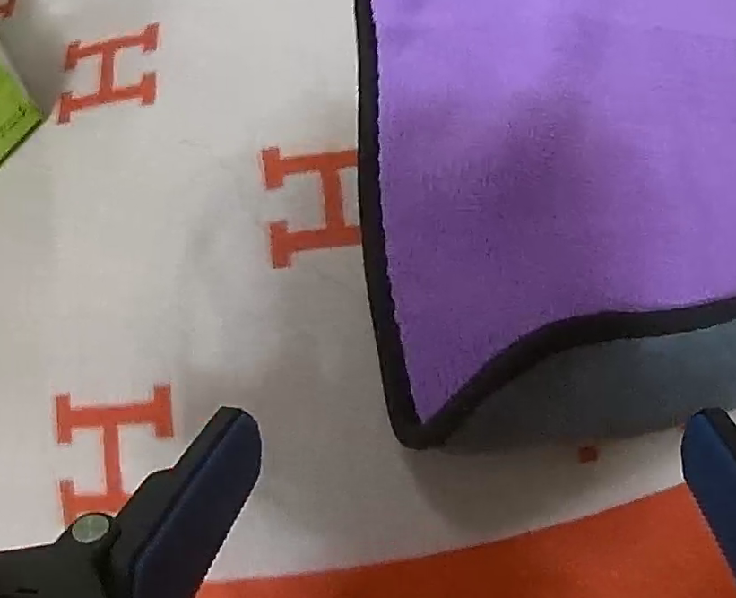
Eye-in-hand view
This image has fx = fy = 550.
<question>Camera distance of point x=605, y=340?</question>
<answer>The depth is 14.9 cm.</answer>
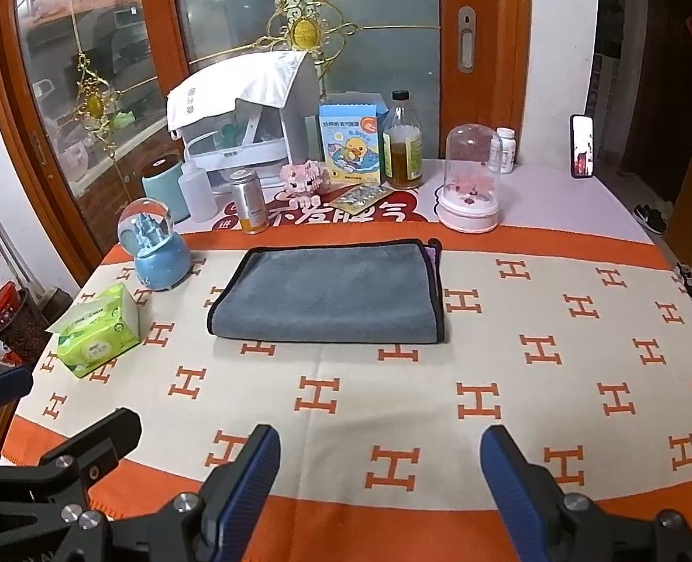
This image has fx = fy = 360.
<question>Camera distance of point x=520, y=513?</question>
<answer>The depth is 7.5 cm.</answer>
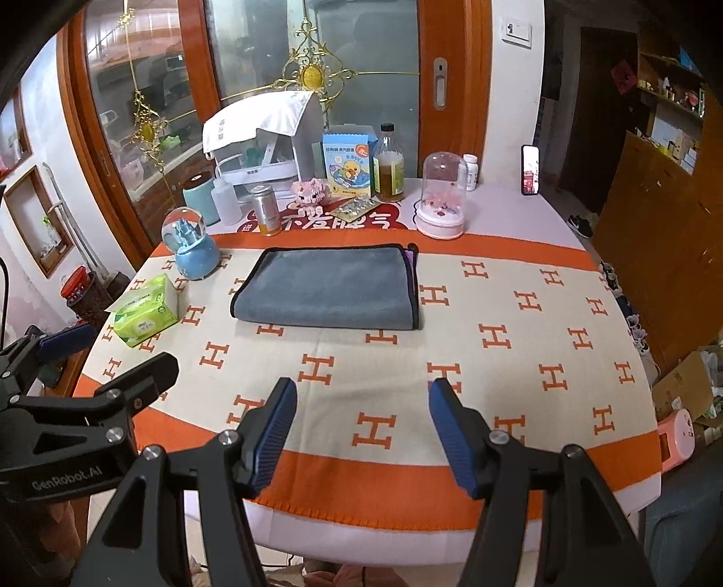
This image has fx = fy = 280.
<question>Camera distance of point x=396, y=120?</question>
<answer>The depth is 70.1 cm.</answer>
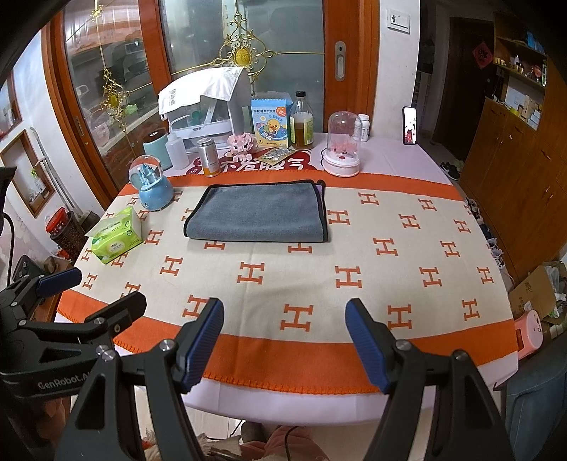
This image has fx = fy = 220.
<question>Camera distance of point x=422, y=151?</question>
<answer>The depth is 68.1 cm.</answer>
